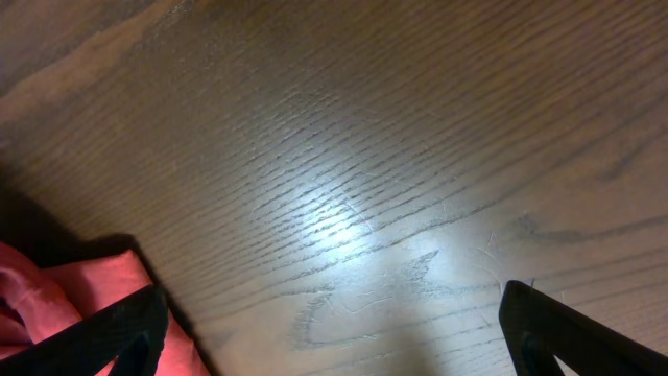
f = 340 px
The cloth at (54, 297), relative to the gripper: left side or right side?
The cloth at (54, 297)? left.

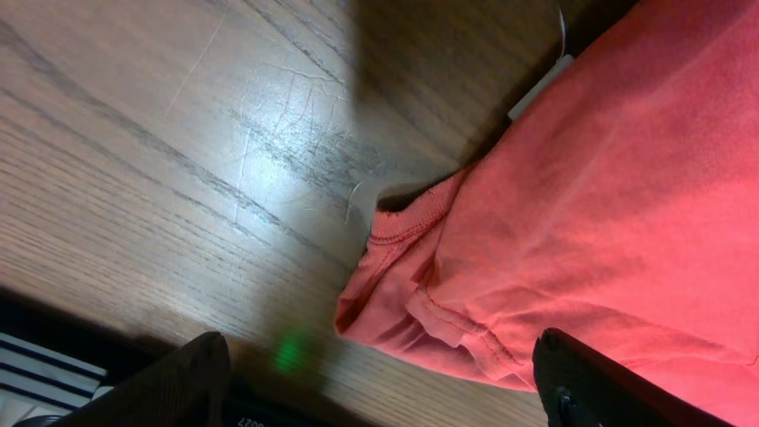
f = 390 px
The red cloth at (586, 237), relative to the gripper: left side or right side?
The red cloth at (586, 237)? right.

